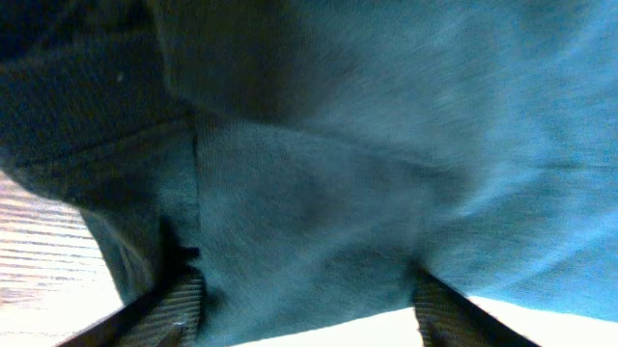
(1) Estimate the camera's range to the surface at [339, 95]. Give it in cm. Roughly is fine. Digits only.
Solution: 7
(2) Compared with the surface at [370, 205], is the surface at [490, 288] farther from the camera? Write 1 for yes and 0 for no.
Solution: 1
(3) Please verify whether the lens is less than 4.8 centimetres from the surface at [211, 119]. Write 1 for yes and 0 for no.
Solution: 0
